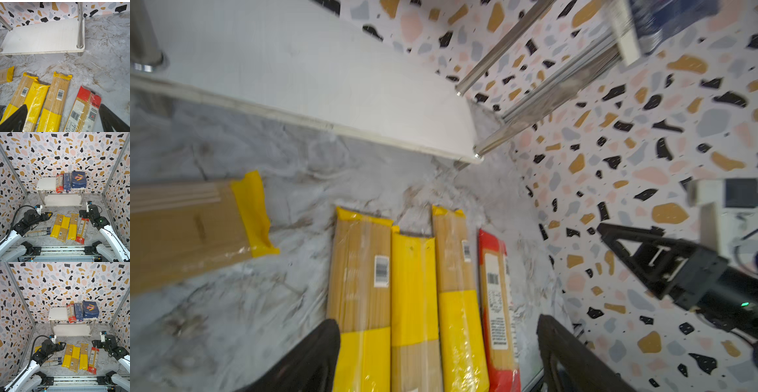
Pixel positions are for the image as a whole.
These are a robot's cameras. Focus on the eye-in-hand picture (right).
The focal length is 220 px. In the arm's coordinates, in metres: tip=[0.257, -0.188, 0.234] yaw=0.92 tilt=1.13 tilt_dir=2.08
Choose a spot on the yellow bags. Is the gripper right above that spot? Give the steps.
Yellow bags: pixel (412, 305)
Spot straight below the gripper: (306, 338)
Gap right in the image ≈ 0.115 m
Gap up in the image ≈ 0.035 m
Image right, in the arm's axes = (cos(yaw), sin(yaw)) = (cos(0.92), sin(0.92)) = (0.606, 0.796)
Image up, in the arm's axes = (-sin(yaw), cos(yaw)) = (-0.796, 0.606)
Move = gap right × image right + gap up × image up = 0.115 × (0.606, 0.796) + 0.035 × (-0.796, 0.606) = (0.042, 0.113) m
Goal = tip + move = (0.257, -0.188) + (0.042, 0.113) = (0.299, -0.075) m
Distance to move = √(0.042² + 0.113²) = 0.121 m
Lined up (within 0.02 m)? 0.121 ≥ 0.02, so no
